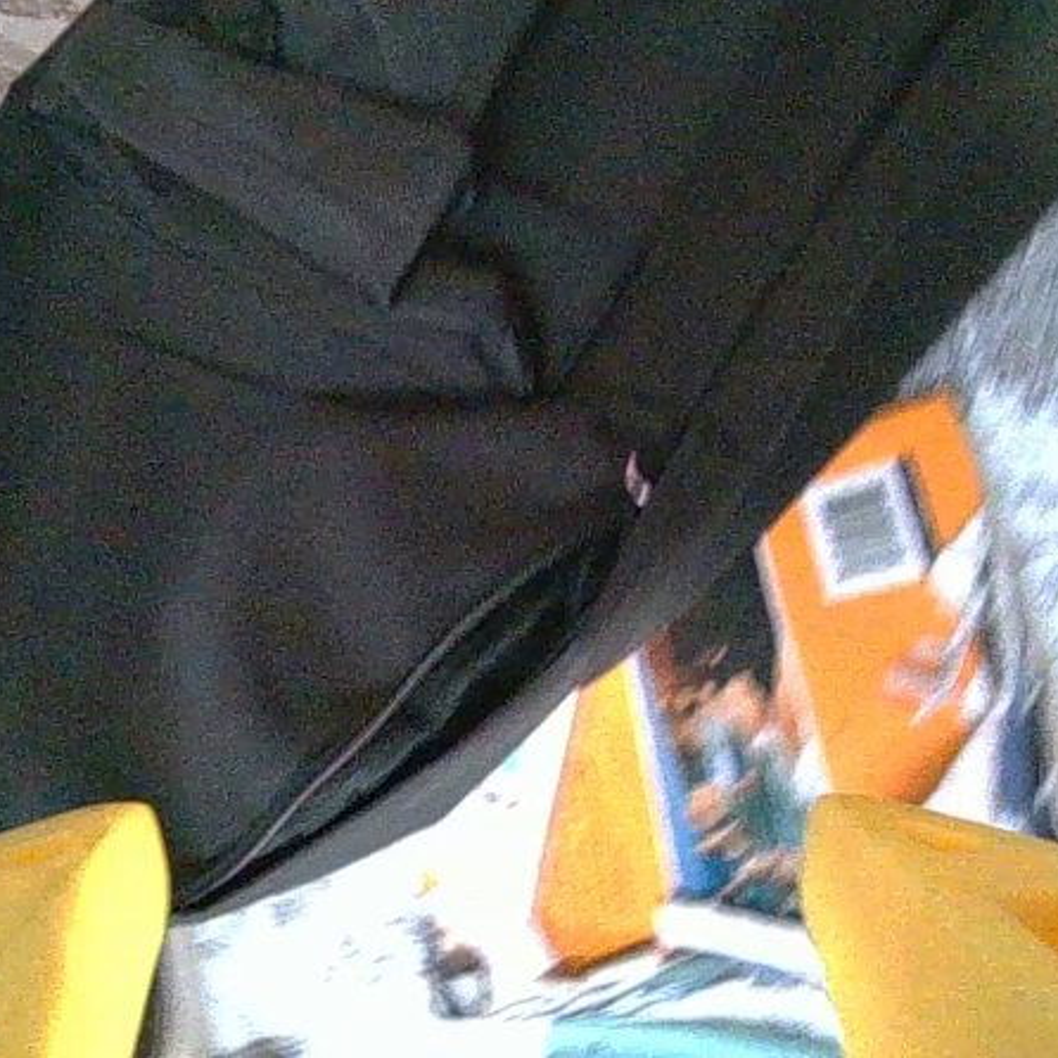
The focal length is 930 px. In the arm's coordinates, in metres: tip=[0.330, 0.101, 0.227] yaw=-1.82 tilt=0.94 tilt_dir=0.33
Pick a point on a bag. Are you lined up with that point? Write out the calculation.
Bag: pixel (378, 245)
Going straight down, the gripper lands at: (933, 788)
Error right in the picture: about -0.074 m
Error up in the picture: about 0.127 m
Picture right, in the arm's axes = (cos(yaw), sin(yaw)) = (cos(-1.82), sin(-1.82)) = (-0.247, -0.969)
Picture up, in the arm's axes = (-sin(yaw), cos(yaw)) = (0.969, -0.247)
Move = error right * picture right + error up * picture up = -0.074 * (-0.247, -0.969) + 0.127 * (0.969, -0.247) = (0.141, 0.040) m
Goal = tip + move = (0.330, 0.101) + (0.141, 0.040) = (0.471, 0.141) m
Distance to move = sqrt(0.141^2 + 0.040^2) = 0.147 m
Lined up (within 0.02 m)? 0.147 >= 0.02, so no
